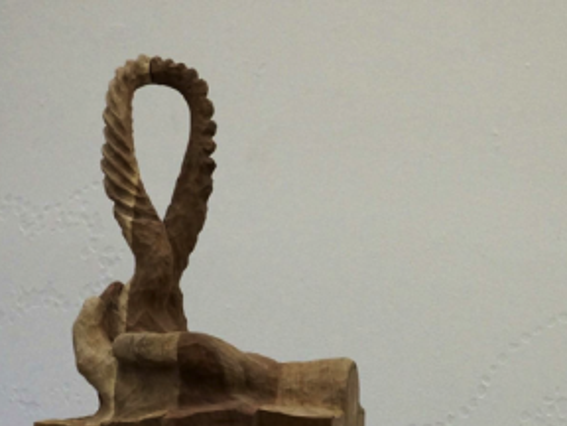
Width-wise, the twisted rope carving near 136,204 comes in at 6.1 centimetres.
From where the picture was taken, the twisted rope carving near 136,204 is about 100.7 centimetres away.
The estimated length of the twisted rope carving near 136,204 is 16.3 centimetres.
